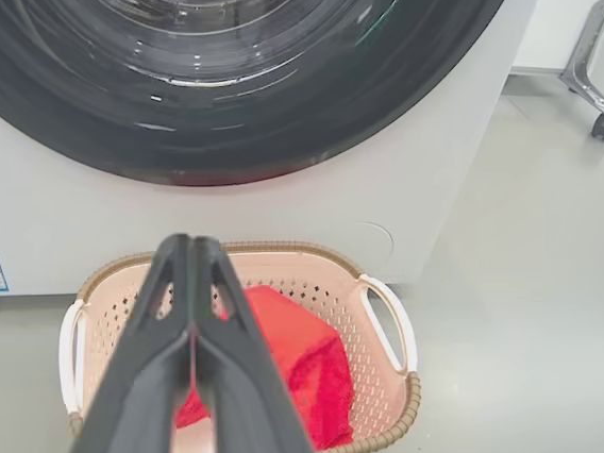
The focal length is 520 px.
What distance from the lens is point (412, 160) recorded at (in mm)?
547

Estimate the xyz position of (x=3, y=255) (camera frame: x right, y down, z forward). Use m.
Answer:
(-0.320, 0.036, 0.524)

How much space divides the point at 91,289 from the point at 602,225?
794 millimetres

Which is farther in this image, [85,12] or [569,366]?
[569,366]

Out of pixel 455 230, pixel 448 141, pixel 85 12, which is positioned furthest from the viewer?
pixel 455 230

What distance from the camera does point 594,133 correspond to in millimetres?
1148

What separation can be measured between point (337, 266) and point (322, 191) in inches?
3.01

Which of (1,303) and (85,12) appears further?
(1,303)

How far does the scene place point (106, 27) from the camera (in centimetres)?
41.0

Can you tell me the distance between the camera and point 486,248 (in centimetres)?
81.9

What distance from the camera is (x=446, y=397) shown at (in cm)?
61.5

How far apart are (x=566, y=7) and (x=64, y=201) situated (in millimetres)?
1058

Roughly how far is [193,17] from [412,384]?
13.85 inches

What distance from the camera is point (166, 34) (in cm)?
43.4

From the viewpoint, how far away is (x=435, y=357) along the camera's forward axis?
65.1 centimetres

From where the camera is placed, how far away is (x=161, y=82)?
0.420 meters

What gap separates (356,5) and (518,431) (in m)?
0.458

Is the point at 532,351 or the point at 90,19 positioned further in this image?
the point at 532,351

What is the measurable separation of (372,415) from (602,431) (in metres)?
0.278

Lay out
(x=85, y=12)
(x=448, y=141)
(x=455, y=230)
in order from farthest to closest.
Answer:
(x=455, y=230) > (x=448, y=141) > (x=85, y=12)

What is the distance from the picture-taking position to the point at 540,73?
121.0 centimetres

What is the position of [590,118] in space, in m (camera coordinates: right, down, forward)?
(0.602, -0.231, 1.202)

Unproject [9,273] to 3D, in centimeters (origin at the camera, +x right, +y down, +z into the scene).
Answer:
(-32.4, 5.7, 54.4)
